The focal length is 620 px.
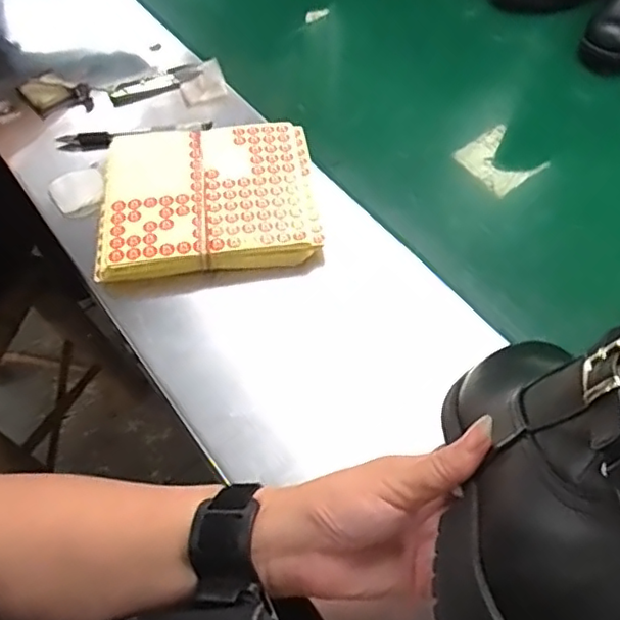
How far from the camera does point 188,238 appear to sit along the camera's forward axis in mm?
529

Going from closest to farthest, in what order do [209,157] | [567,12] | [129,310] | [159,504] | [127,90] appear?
[159,504], [129,310], [209,157], [127,90], [567,12]

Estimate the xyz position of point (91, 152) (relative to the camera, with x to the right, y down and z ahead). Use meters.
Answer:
(-0.223, -0.160, 0.635)

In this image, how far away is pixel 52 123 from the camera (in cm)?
68.4

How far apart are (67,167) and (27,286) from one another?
29.2 centimetres

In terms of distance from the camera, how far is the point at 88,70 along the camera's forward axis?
93.8cm

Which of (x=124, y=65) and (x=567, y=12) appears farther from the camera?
(x=124, y=65)

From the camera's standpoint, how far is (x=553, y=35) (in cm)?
83.4

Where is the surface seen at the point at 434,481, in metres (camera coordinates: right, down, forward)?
(0.060, 0.082, 0.296)

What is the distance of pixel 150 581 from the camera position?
326mm

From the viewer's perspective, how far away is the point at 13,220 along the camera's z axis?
78.8 centimetres

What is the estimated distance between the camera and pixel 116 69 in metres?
0.98

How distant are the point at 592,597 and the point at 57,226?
0.52 meters

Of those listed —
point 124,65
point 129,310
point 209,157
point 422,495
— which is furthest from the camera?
point 124,65

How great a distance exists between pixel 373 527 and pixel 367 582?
3.6 cm

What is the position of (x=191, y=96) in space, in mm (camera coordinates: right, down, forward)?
(-128, -230, 674)

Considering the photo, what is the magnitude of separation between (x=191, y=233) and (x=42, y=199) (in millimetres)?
163

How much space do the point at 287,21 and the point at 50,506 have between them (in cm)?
116.3

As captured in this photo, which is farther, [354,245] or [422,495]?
[354,245]

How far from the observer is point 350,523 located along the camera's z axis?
11.89 inches

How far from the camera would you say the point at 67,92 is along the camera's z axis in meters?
0.67

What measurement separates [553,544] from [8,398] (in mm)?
1291

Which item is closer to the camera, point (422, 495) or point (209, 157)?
point (422, 495)
